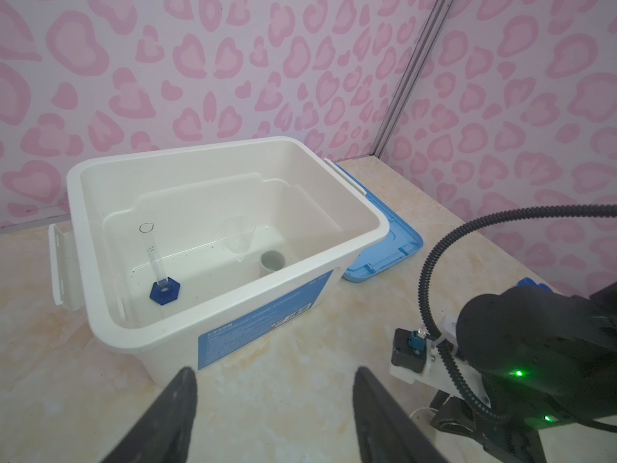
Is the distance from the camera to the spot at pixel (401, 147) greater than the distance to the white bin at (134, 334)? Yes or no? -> Yes.
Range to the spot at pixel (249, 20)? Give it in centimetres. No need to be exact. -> 45cm.
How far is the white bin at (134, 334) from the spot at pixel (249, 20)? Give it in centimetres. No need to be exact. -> 51cm.
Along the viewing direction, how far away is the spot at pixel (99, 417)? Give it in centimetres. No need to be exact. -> 25cm.
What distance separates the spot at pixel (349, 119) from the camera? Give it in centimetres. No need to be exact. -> 78cm.
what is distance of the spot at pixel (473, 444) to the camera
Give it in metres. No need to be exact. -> 0.37m.
